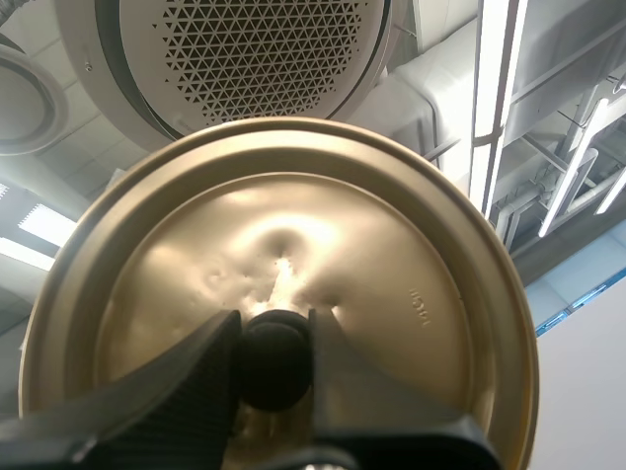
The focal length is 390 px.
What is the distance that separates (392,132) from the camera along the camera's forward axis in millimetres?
1811

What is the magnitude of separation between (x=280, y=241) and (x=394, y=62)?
2.043 metres

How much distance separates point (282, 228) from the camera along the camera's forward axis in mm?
164

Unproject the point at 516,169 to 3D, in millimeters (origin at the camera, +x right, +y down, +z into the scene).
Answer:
(2010, -648, 3718)

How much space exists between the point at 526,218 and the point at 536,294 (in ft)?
3.389

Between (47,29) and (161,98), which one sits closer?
(161,98)

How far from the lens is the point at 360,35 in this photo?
3.793 feet

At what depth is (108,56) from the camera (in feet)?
2.832

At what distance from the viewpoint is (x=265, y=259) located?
162 mm

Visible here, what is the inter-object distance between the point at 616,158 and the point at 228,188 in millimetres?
5233

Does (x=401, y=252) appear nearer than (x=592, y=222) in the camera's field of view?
Yes

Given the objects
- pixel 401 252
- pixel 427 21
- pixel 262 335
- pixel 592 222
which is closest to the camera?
pixel 262 335

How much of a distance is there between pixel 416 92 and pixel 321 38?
0.939 metres

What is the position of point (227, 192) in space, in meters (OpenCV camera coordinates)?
(-0.036, -0.018, 0.165)

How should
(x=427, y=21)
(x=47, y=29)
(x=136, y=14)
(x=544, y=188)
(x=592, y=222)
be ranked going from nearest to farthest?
1. (x=136, y=14)
2. (x=47, y=29)
3. (x=427, y=21)
4. (x=544, y=188)
5. (x=592, y=222)

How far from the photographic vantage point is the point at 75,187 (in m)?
2.018

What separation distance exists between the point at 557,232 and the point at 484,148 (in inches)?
142.12

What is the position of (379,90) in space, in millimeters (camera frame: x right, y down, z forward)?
(334, -726, 1912)

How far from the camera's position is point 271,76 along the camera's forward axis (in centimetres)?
110.0

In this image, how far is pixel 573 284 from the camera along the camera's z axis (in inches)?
181.62

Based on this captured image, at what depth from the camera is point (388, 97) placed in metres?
1.887

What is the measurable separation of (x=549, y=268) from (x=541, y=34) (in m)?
3.765
